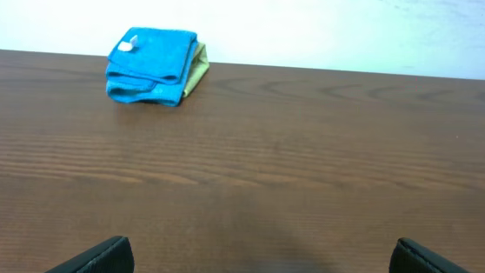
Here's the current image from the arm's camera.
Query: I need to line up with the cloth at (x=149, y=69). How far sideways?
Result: left 16.9cm
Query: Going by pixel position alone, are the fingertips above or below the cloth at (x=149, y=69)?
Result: below
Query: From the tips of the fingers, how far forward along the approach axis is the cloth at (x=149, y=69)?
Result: 37.6cm
